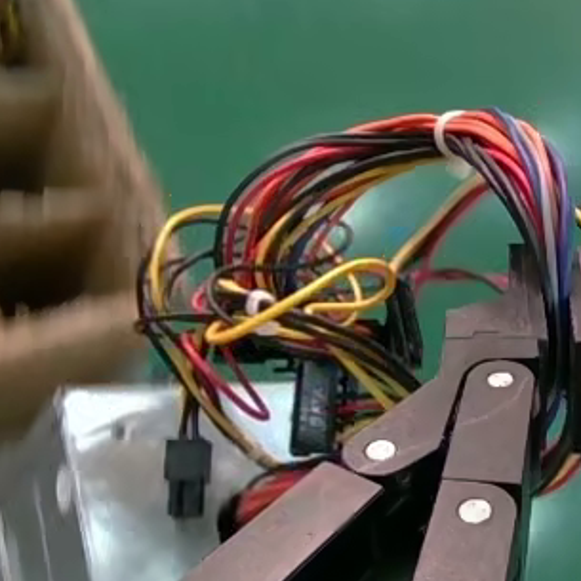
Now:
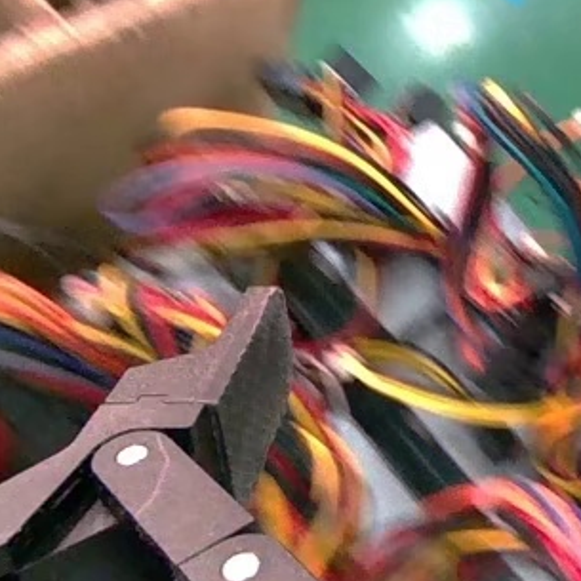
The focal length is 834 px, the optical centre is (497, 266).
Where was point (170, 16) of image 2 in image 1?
[73, 337]
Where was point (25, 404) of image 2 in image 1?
out of view
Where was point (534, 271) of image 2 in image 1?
hidden
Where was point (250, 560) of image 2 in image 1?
on the gripper
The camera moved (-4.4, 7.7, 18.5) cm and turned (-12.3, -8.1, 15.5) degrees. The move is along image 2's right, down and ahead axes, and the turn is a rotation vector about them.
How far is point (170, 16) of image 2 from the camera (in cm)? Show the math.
In image 1: (73, 337)
Lens distortion: small
With the camera's turn undone = (73, 337) rotated by (12.3, 8.1, -15.5) degrees = (222, 249)
Parallax in y = 249 - 16 = 233 px
Pixels from centre = 249 - 266 = -17 px
Depth = (focal length · move down - pixels from centre · move ahead) / parallax = (834 · 7.7 - (-17) · 18.5) / 233 = (6421.8 - (-314.5)) / 233 = 6736.3 / 233 = 28.9 cm
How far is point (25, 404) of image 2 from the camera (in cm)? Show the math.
In image 1: out of view, so can't triangulate
Estimated depth ≈ 23.1 cm
